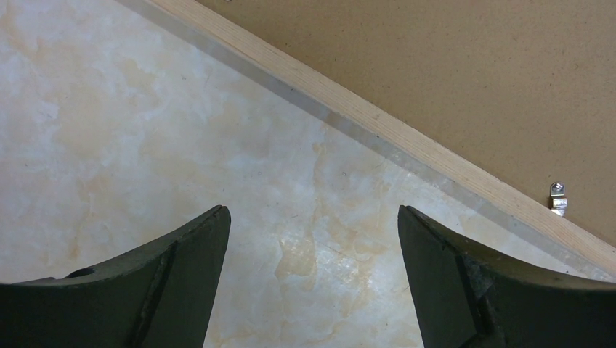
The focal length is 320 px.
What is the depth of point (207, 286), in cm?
11.8
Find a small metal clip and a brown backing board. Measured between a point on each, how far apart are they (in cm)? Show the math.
Small metal clip: at (557, 188), depth ≈ 19.4 cm
Brown backing board: at (490, 72), depth ≈ 18.5 cm
Offset across the image ≈ 8.4 cm
Depth offset = 19.4 − 18.5 = 0.9 cm
Straight-line distance = √(offset across the image² + depth offset²) = √(8.4² + 0.9²) = 8.4 cm
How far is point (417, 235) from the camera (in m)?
0.12
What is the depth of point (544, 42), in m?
0.18
